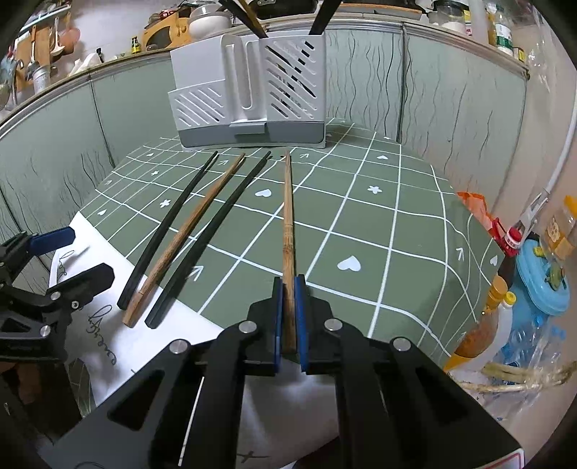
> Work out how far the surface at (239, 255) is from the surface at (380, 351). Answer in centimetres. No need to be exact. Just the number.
12
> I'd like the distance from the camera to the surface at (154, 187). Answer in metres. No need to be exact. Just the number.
0.25
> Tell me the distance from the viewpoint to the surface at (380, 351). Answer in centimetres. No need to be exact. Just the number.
7
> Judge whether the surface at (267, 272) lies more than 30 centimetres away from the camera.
Nope
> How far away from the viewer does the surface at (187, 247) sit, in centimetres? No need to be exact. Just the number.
16
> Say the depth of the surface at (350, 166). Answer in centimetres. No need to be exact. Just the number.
25
